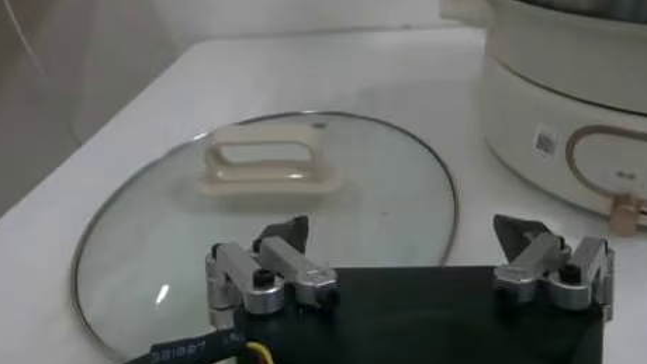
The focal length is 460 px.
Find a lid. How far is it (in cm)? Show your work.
Position in the image: (335, 167)
Endpoints: (72, 274), (442, 161)
Size in pixels = sqrt((442 - 72)**2 + (274 - 161)**2) = 387 px
True size ~ 28.7 cm
Distance = focal length * true size / size in pixels = 460 * 28.7 / 387 = 34.1 cm
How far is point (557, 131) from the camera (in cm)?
31.5
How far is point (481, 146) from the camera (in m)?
0.418
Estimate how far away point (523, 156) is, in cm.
35.2
